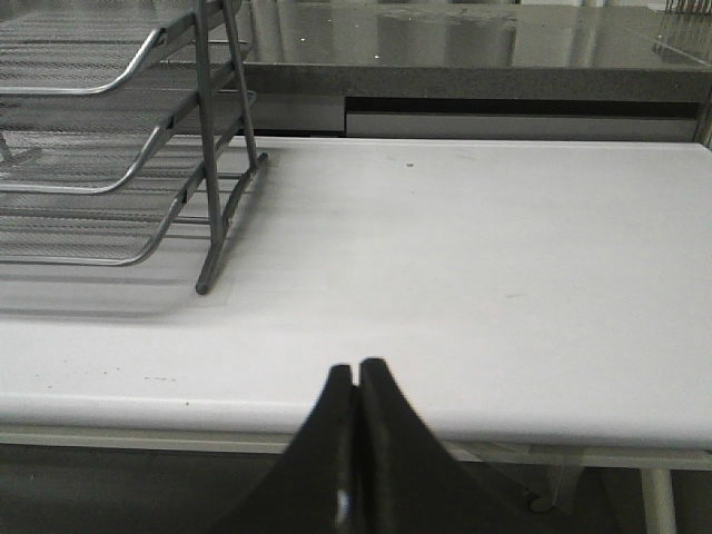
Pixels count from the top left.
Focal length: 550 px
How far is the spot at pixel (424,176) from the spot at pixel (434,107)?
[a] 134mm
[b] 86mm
a
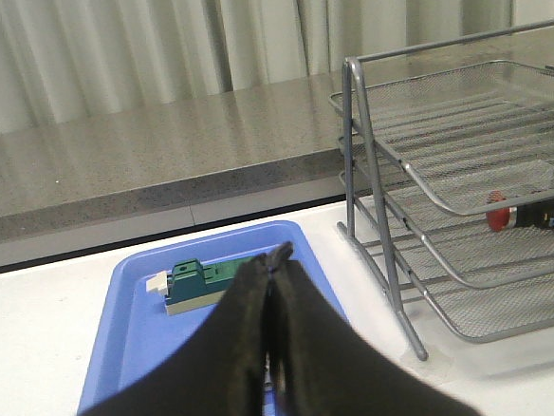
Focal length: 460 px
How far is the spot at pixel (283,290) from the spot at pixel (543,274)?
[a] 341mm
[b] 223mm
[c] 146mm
a
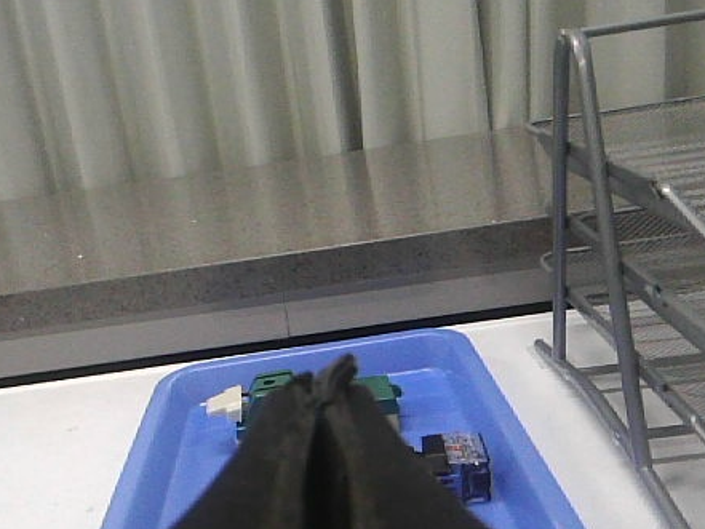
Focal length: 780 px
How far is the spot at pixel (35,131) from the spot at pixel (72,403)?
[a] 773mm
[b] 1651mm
a
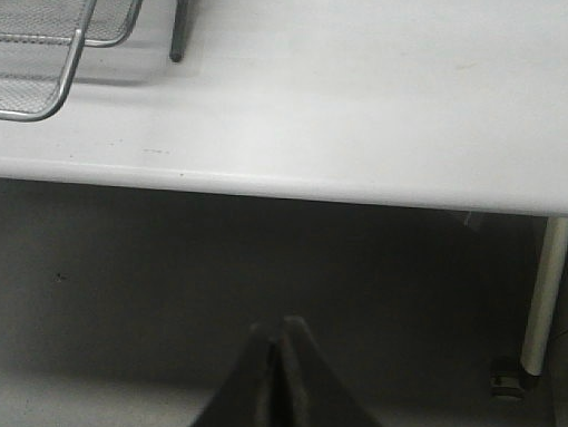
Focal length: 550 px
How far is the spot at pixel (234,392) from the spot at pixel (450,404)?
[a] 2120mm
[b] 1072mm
b
